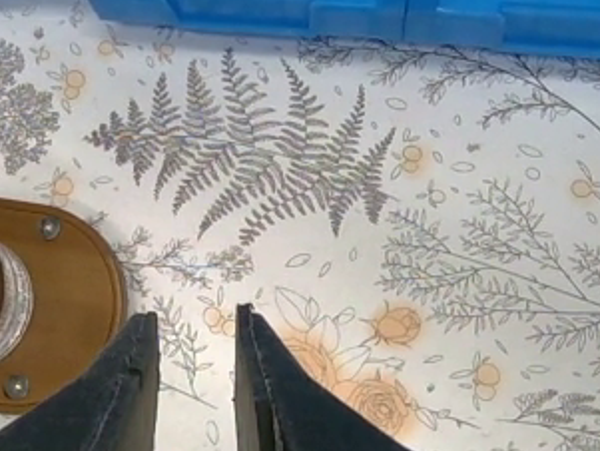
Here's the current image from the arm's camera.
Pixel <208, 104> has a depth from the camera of 0.404 m.
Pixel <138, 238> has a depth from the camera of 0.390 m.
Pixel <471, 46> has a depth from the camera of 0.401 m.
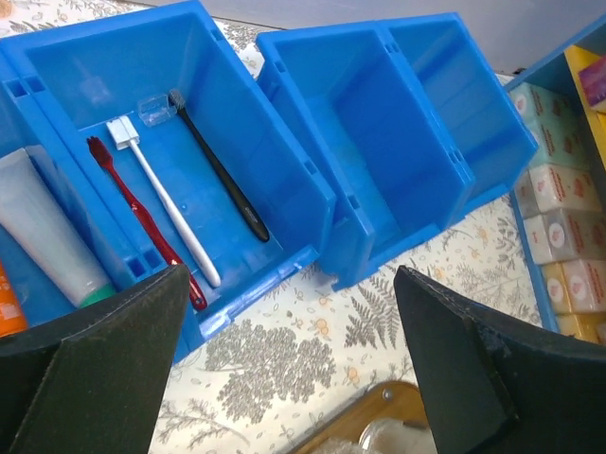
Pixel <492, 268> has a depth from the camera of 0.518 m.
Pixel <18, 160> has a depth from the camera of 0.303 m.
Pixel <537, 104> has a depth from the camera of 0.568 m.
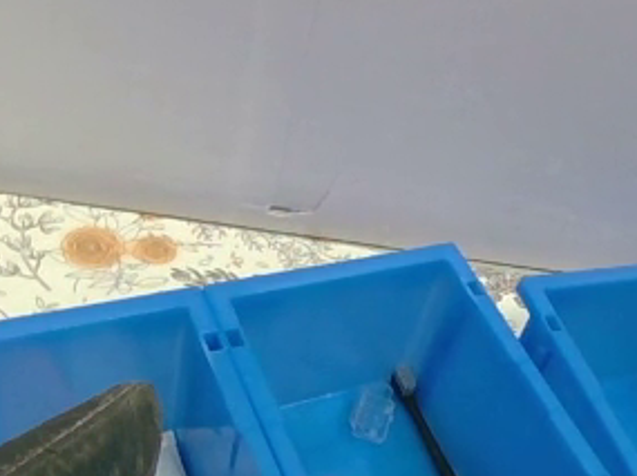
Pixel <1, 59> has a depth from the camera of 0.590 m.
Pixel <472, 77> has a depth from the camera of 0.592 m.
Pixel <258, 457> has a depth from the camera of 0.382 m.
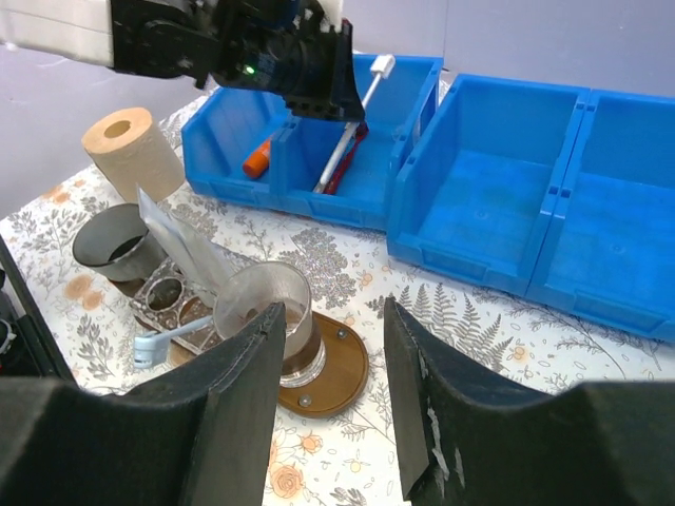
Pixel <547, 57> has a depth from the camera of 0.581 m.
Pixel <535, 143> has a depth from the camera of 0.529 m.
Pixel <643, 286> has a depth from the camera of 0.426 m.
